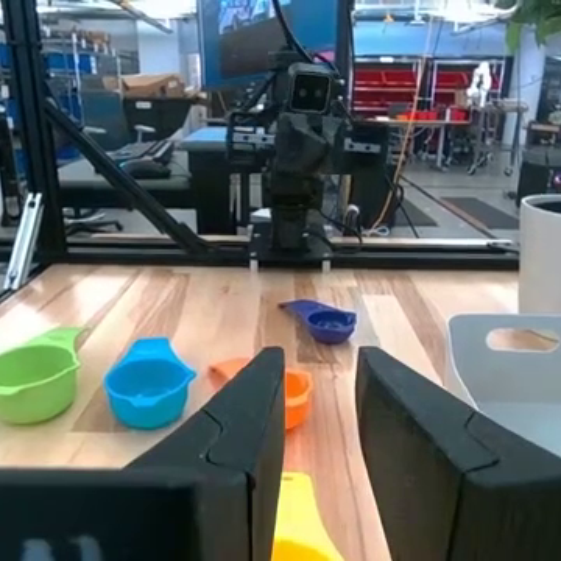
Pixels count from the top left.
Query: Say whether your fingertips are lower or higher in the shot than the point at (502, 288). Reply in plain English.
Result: In the shot, the fingertips appear lower than the point at (502, 288).
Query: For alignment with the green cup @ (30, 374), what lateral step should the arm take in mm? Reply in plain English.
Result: 215 mm left, approximately.
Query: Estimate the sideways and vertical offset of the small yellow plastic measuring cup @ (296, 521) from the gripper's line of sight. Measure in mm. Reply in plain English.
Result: Slide 1 mm left and 143 mm down.
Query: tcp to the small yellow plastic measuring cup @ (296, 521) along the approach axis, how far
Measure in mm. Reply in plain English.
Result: 100 mm or so.
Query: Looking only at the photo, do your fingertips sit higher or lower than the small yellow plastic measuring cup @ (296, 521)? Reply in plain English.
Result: In the photo, the fingertips appear higher than the small yellow plastic measuring cup @ (296, 521).
